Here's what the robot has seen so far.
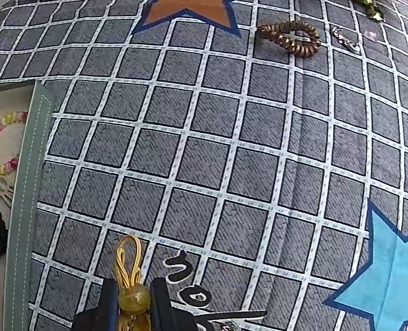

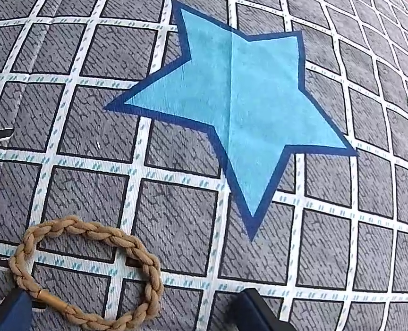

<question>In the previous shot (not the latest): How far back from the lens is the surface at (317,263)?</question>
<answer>Judging by eye, the surface at (317,263) is 0.199 metres from the camera.</answer>
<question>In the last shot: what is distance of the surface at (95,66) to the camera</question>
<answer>The depth at the surface at (95,66) is 0.148 metres.</answer>
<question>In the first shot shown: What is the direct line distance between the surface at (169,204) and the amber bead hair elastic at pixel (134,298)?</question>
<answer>The surface at (169,204) and the amber bead hair elastic at pixel (134,298) sit about 0.116 metres from each other.</answer>
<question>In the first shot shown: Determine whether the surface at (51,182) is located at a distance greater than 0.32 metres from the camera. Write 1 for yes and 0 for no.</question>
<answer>0</answer>
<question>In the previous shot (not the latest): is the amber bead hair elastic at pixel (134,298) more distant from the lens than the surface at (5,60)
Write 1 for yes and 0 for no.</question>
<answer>0</answer>
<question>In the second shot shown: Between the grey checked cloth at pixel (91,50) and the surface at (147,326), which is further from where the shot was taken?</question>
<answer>Of the surface at (147,326) and the grey checked cloth at pixel (91,50), the camera is farther from the grey checked cloth at pixel (91,50).</answer>
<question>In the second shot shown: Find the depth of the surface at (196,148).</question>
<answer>The estimated depth of the surface at (196,148) from the camera is 0.145 metres.</answer>
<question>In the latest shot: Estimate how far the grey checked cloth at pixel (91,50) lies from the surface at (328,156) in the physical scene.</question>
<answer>The estimated distance from the grey checked cloth at pixel (91,50) to the surface at (328,156) is 0.151 metres.</answer>
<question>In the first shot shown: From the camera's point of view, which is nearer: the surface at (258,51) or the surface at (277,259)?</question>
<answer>Between the surface at (277,259) and the surface at (258,51), the nearer to the camera turns out to be the surface at (277,259).</answer>
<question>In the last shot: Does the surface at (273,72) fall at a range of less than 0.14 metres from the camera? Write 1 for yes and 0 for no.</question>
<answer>0</answer>
